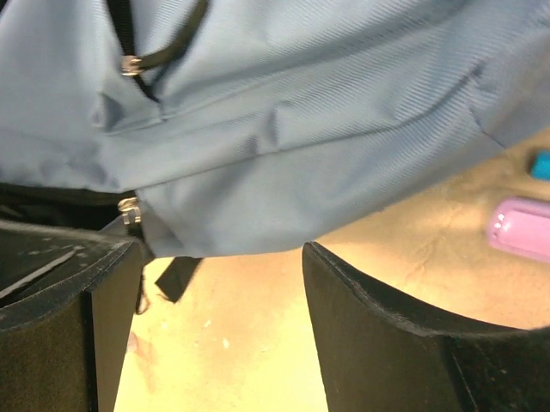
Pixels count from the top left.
how far sideways is the pink case at (537, 230) from the tool tip
(Unit: metres) Round it.
right 0.12
